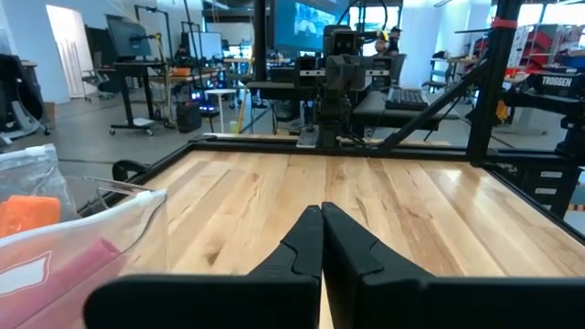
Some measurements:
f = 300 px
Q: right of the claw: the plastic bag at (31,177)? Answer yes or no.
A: No
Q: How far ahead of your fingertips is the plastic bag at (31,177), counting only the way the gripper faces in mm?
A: 193 millimeters
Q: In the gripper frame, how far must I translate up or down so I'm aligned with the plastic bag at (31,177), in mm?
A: 62 millimeters down
